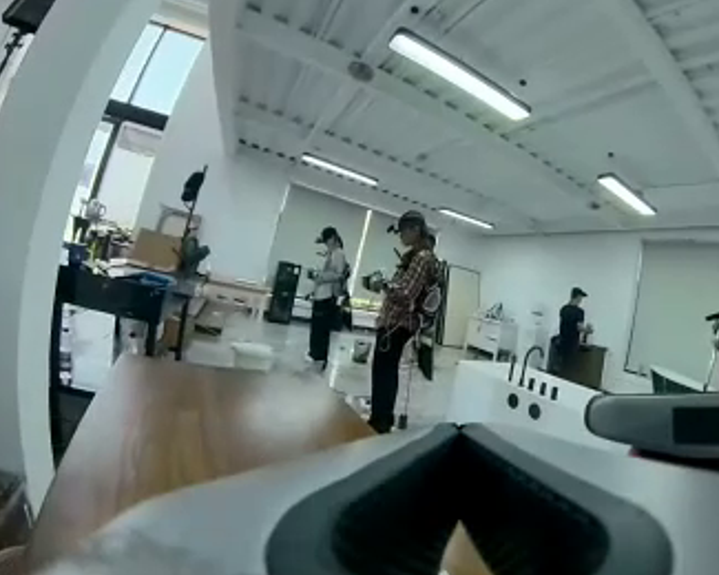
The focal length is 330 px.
Of the two, pixel (180, 224) and pixel (649, 87), the farther is pixel (180, 224).
Comparing how far pixel (682, 80) and pixel (631, 18) are from the camera, the farther is pixel (682, 80).
Of pixel (394, 107) and pixel (348, 231), the shallower in depth is pixel (394, 107).
